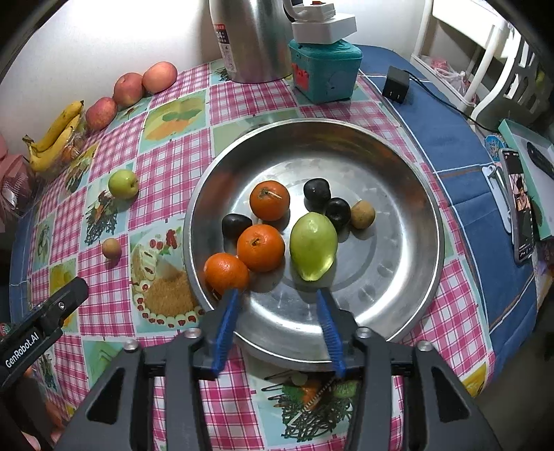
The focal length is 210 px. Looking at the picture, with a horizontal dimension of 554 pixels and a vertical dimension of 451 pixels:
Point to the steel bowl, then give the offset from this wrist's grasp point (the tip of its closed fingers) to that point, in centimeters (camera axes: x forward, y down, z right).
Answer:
(433,215), offset (2.5, -5.7, 14.2)

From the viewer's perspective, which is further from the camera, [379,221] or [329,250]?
[379,221]

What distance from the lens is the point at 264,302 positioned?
177mm

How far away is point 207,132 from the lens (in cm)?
24.5

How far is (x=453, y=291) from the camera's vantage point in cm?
15.6

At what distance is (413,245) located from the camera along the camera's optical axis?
0.556 feet

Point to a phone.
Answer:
(519,205)

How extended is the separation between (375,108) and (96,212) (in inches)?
17.21

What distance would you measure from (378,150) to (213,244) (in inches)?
7.39

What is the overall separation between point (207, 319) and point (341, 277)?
12.7 centimetres

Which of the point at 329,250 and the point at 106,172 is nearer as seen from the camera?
the point at 329,250

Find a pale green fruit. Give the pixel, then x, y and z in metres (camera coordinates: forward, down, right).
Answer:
[313, 246], at (0.153, 0.006, 0.028)

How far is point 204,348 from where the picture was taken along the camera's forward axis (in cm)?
7.0

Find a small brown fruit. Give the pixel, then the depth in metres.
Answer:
(363,214), 0.171 metres

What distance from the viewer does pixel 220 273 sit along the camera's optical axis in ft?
0.486

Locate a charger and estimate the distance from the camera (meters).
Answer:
(396, 85), 0.216 meters

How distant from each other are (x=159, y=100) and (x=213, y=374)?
1.410 feet

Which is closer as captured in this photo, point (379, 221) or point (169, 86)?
point (379, 221)

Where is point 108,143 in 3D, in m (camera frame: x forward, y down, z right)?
(0.271, -0.174, -0.307)

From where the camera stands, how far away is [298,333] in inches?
6.38

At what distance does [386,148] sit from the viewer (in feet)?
0.591

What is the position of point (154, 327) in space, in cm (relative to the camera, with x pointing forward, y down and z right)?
(17.7, 9.0, -12.4)
